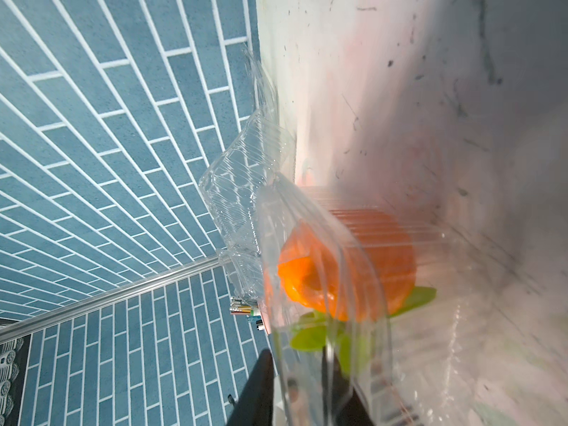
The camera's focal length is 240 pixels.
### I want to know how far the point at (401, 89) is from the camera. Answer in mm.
It's 113 millimetres away.

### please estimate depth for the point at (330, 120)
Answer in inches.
I'd say 7.7 inches.

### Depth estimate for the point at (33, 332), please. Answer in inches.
30.1 inches.

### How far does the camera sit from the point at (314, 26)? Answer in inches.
Depth: 7.1 inches.

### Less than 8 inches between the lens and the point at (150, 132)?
no

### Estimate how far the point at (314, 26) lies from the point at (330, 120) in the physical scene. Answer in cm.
Looks like 6.2 centimetres.

